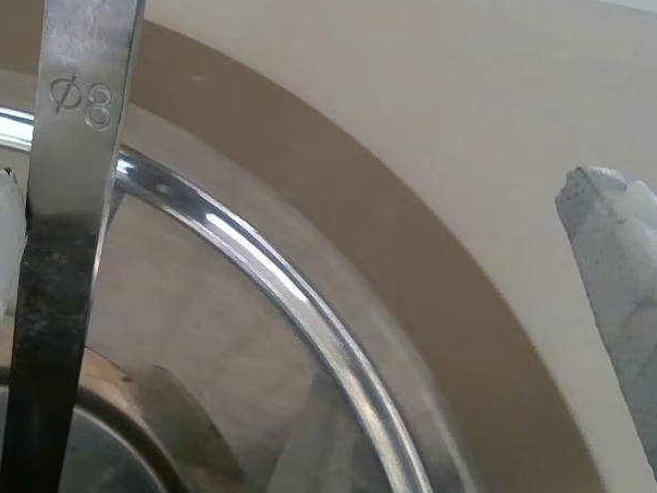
i need the depth for the shiny lid located at (x=211, y=320)
Report lengths in cm.
The depth is 16.2 cm.
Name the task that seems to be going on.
Handling a glass lid
Can you tell how far the spot at pixel (x=139, y=176) is from the camera, in cm?
About 16.4 cm.
Find the depth of the spot at pixel (x=178, y=282). Report lengths in cm.
I'd estimate 16.2 cm.
depth of the spot at pixel (x=143, y=296)
Report lengths in cm.
It's about 15.9 cm away.
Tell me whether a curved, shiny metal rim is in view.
Yes, a curved, shiny metal rim is in view.
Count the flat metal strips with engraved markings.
One strip
